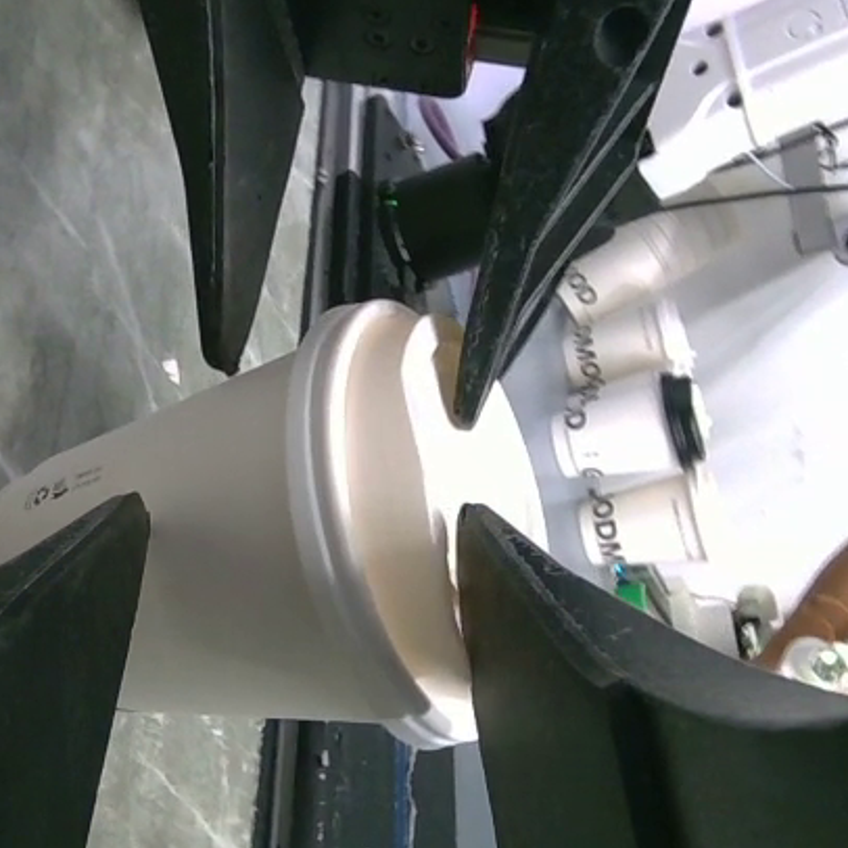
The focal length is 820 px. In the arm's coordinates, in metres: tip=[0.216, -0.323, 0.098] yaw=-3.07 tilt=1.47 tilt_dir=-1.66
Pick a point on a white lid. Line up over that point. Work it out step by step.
White lid: pixel (383, 468)
Spot straight below the gripper: (294, 520)
Error right in the image: about -0.008 m (as if seen from straight overhead; perspective puts the point's pixel right of the landing spot)
Error up in the image: about 0.002 m
Image right, in the arm's axes = (cos(yaw), sin(yaw)) = (cos(-3.07), sin(-3.07)) = (-0.997, -0.072)
Image up, in the arm's axes = (-sin(yaw), cos(yaw)) = (0.072, -0.997)
Move = error right * image right + error up * image up = -0.008 * (-0.997, -0.072) + 0.002 * (0.072, -0.997) = (0.008, -0.001) m
Target = tip + move = (0.216, -0.323) + (0.008, -0.001) = (0.224, -0.324) m
Distance to move = sqrt(0.008^2 + (-0.001)^2) = 0.008 m
Lined up before the move (within 0.02 m)? 0.008 < 0.02, so yes
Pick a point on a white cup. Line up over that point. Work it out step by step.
White cup: pixel (303, 489)
Spot straight below the gripper: (294, 520)
Error right in the image: about -0.015 m
Error up in the image: about -0.003 m
Image right, in the arm's axes = (cos(yaw), sin(yaw)) = (cos(-3.07), sin(-3.07)) = (-0.997, -0.072)
Image up, in the arm's axes = (-sin(yaw), cos(yaw)) = (0.072, -0.997)
Move = error right * image right + error up * image up = -0.015 * (-0.997, -0.072) + (-0.003) * (0.072, -0.997) = (0.015, 0.004) m
Target = tip + move = (0.216, -0.323) + (0.015, 0.004) = (0.231, -0.319) m
Distance to move = sqrt(0.015^2 + 0.004^2) = 0.016 m
Lined up before the move (within 0.02 m)? 0.016 < 0.02, so yes
